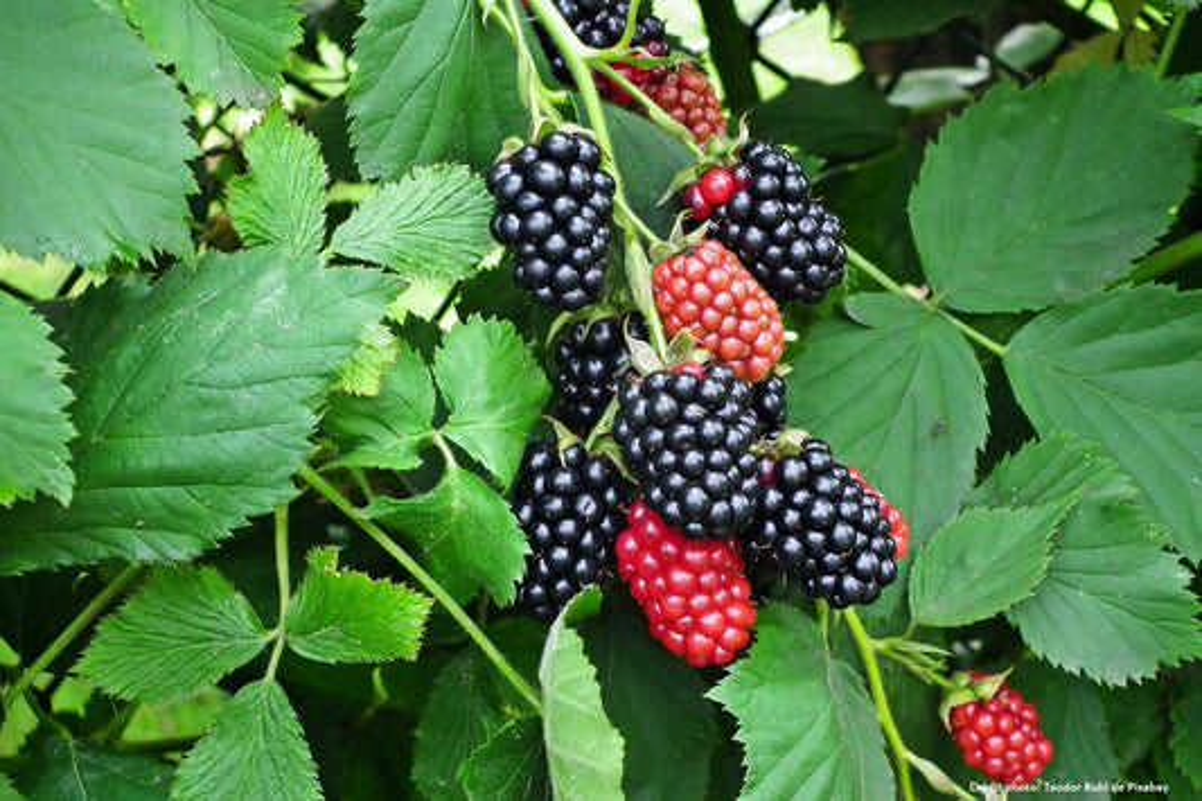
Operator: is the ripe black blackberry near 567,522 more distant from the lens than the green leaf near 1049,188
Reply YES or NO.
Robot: NO
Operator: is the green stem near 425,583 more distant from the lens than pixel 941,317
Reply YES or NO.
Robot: NO
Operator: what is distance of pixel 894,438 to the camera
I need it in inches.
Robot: 12 in
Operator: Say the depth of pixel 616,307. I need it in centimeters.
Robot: 26 cm
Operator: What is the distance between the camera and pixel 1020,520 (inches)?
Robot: 12 in
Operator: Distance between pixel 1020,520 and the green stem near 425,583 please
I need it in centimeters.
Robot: 10 cm
